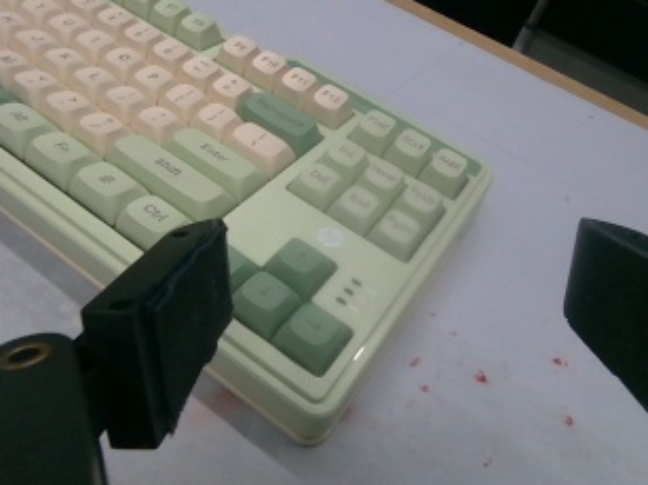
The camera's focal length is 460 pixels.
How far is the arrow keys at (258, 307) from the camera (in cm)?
14.5
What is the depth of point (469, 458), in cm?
15.7
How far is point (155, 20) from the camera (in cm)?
23.8
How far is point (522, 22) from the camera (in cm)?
153.4
